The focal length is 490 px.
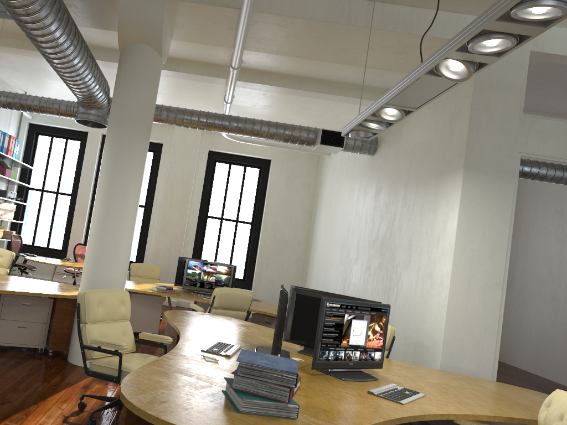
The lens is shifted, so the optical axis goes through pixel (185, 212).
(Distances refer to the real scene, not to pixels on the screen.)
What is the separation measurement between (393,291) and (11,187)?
30.7 feet

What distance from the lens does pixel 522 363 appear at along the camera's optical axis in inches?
418

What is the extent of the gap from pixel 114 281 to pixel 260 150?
7.57 meters

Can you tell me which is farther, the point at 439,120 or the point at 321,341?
the point at 439,120

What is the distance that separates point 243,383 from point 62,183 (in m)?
16.5

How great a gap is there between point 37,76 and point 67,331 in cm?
633

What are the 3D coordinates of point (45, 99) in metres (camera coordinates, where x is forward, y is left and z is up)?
(8.93, 2.55, 2.06)

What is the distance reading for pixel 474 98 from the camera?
5232mm

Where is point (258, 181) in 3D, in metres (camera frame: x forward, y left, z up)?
(12.48, -1.87, 0.80)

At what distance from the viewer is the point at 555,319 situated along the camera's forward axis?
9887 millimetres

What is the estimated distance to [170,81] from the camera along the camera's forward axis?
904 centimetres

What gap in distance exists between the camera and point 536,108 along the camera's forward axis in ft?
24.8

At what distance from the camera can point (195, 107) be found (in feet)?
34.4

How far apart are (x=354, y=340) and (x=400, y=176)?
392cm

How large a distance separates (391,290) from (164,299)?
413 centimetres

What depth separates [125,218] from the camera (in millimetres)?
5579

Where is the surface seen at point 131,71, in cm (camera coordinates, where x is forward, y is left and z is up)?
(564, 62, 162)

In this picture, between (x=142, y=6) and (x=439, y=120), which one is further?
(x=439, y=120)

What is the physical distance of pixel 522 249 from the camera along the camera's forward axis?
36.8 ft

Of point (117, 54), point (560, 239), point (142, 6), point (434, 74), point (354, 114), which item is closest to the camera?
point (434, 74)

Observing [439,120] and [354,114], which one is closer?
[439,120]

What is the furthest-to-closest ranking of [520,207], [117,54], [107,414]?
[520,207] > [117,54] > [107,414]

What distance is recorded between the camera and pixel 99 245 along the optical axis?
18.1 feet
